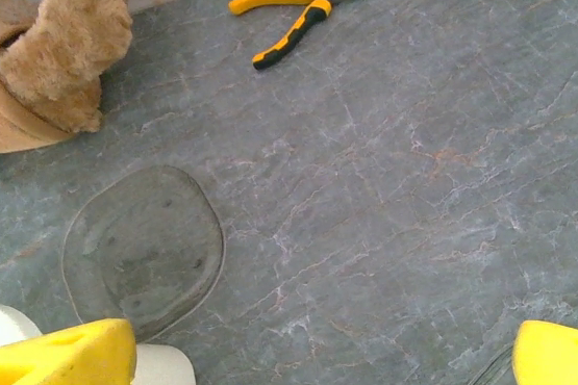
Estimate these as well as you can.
### To slide the brown stuffed toy to the nearest side edge of the photo, which way should it move, left or right?
A. right B. left
B. left

### Should the operator aim the camera further left or right to push the brown stuffed toy out of the frame sooner?
A. left B. right
B. right

